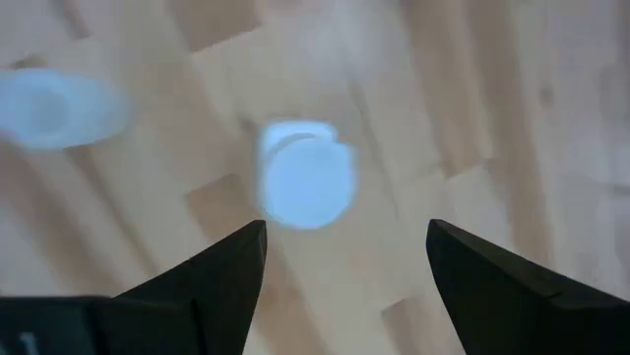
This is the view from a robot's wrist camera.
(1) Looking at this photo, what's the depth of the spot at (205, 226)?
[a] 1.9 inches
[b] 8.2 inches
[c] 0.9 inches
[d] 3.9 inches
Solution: b
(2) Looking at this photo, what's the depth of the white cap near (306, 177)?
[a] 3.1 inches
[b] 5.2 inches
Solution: b
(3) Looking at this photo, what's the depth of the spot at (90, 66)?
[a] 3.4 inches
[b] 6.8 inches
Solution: b
